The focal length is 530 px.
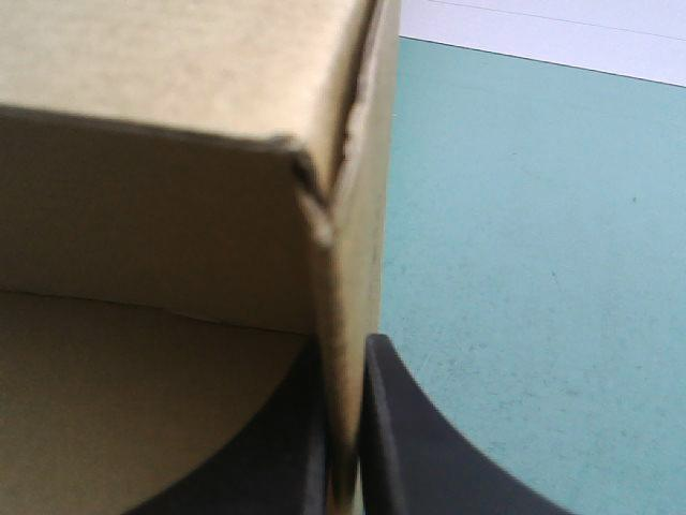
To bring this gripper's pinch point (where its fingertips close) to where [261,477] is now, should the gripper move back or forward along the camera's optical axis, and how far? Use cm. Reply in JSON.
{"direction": "back", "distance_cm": 5.6}

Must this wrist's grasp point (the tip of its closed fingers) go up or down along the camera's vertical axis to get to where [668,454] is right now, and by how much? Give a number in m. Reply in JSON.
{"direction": "down", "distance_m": 0.070}

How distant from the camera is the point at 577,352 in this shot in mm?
275

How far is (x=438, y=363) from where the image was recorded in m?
0.269

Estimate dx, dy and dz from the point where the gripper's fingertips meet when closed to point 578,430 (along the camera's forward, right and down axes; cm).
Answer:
(12.8, 10.9, 6.1)

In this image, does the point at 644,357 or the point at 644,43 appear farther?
the point at 644,43

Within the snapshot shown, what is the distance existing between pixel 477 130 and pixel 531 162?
0.045m

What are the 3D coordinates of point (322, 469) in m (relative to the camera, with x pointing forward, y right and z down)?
(0.070, -0.003, 0.031)

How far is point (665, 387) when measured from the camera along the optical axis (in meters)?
0.265

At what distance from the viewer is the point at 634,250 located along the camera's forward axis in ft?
1.044

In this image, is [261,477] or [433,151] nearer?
[261,477]

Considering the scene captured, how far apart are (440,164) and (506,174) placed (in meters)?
0.044

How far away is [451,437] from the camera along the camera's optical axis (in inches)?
3.11

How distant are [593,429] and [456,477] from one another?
0.219m

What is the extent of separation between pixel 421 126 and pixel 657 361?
0.208 meters

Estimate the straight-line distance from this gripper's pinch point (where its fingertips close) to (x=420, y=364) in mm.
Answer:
155

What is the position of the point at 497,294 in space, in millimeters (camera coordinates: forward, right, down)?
(295, 87, 35)

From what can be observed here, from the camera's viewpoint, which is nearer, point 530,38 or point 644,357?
point 644,357

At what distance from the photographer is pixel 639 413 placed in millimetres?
256

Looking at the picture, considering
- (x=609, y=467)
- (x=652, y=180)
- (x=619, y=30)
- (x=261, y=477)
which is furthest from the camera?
(x=619, y=30)

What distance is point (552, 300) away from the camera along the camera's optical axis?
0.294m

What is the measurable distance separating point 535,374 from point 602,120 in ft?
0.724

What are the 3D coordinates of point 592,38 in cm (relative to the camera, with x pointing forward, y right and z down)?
(46.1, 21.6, -16.7)

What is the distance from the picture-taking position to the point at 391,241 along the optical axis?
31.6 cm

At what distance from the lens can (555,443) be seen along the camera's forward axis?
0.806 feet

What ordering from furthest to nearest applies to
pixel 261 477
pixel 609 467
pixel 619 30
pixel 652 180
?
pixel 619 30 → pixel 652 180 → pixel 609 467 → pixel 261 477
